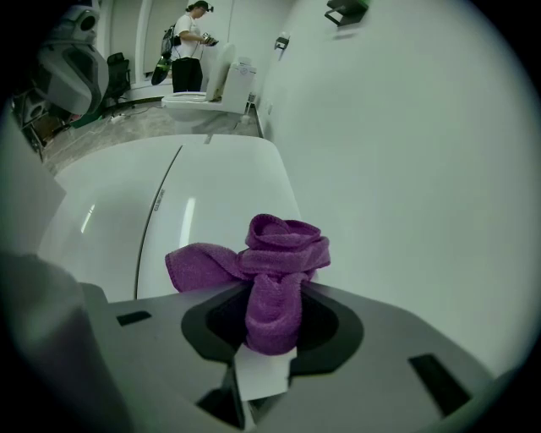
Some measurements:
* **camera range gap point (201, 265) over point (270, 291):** 2.1 cm
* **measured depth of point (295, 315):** 7.3 cm
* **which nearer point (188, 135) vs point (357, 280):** point (188, 135)
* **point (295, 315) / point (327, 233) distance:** 35.1 cm
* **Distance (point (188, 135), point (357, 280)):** 52.0 cm
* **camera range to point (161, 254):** 10.8 cm
